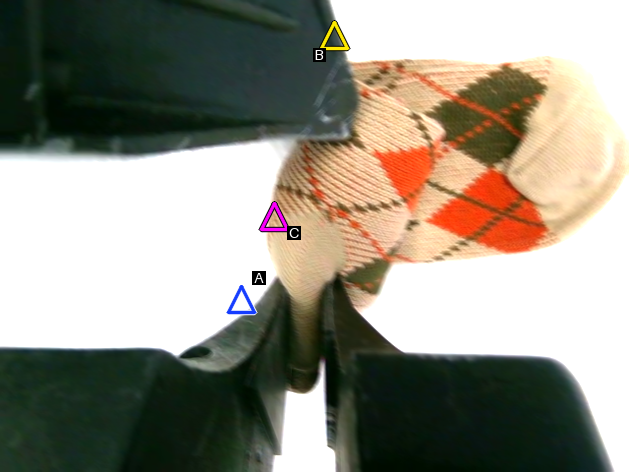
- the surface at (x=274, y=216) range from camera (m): 0.126
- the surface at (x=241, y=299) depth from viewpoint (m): 0.171
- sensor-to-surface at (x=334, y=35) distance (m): 0.086
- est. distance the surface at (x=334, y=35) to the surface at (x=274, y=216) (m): 0.059
